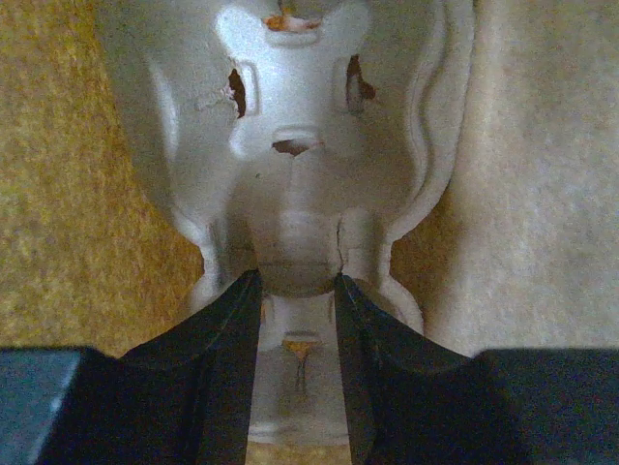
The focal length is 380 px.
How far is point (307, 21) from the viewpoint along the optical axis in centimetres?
12.4

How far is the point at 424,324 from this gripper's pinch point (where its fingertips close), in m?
0.06

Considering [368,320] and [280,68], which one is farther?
[280,68]

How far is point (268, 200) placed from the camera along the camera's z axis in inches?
5.38

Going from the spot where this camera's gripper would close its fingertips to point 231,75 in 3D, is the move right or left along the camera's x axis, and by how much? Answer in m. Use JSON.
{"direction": "left", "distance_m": 0.023}

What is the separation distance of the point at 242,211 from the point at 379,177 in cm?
5.1

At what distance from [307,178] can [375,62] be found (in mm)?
45

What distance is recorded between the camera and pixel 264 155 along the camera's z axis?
0.14 metres

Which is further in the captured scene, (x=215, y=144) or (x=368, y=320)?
(x=215, y=144)

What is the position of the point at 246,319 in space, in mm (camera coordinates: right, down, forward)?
(-14, 21, 96)

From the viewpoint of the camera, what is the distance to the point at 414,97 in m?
0.13

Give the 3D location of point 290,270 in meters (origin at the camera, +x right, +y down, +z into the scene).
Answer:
(-0.004, 0.013, 0.139)

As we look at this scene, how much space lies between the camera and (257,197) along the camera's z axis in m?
0.14

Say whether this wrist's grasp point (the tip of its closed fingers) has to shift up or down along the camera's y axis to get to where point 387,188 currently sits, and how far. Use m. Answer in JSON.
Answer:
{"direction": "up", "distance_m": 0.035}

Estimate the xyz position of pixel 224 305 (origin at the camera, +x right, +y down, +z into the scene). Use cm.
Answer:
(-2.1, 1.9, 10.3)

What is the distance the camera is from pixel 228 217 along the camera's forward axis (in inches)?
5.42

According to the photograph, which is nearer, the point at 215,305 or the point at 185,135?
the point at 215,305

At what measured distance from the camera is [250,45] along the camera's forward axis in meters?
0.13

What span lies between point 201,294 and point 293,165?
0.06 metres

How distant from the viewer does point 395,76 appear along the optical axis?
4.96 inches

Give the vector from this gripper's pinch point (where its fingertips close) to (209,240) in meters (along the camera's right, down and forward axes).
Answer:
(-0.032, -0.016, -0.012)

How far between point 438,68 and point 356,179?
0.04 metres

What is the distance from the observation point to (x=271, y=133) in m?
0.14

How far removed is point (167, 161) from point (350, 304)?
3.07 inches
